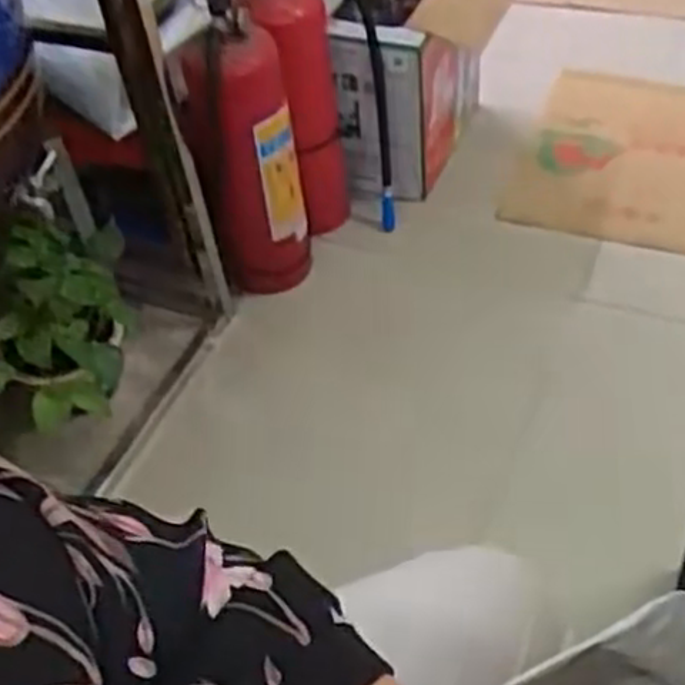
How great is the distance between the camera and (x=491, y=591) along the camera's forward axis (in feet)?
2.06

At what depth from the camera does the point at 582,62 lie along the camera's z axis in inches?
84.98

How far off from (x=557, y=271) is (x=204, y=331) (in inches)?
22.71

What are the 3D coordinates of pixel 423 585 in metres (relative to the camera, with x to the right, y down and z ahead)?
(0.052, 0.158, 0.638)

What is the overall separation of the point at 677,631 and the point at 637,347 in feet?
3.07

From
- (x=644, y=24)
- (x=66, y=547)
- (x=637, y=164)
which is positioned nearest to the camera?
(x=66, y=547)

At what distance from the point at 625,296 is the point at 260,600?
126.9 centimetres

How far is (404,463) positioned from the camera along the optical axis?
148.8cm

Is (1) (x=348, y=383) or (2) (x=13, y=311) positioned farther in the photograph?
(1) (x=348, y=383)

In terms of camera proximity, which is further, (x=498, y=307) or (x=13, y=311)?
(x=498, y=307)

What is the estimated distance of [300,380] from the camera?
1.54 meters

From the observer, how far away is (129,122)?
1455 mm

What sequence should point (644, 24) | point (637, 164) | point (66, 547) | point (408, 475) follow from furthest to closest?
point (644, 24), point (637, 164), point (408, 475), point (66, 547)

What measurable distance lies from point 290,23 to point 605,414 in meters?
0.72

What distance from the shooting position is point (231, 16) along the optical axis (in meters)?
1.35

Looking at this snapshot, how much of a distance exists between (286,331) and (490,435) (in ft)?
1.17

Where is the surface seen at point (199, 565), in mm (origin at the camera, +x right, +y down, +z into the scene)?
(-51, 79, 352)

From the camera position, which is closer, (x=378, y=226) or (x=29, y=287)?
(x=29, y=287)

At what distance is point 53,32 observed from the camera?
138.3 centimetres

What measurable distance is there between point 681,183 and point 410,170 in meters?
0.46

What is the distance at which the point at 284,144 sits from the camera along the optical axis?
1454mm

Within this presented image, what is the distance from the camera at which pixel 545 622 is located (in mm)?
606

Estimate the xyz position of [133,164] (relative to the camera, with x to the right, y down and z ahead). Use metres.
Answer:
(-0.310, -0.263, 1.510)
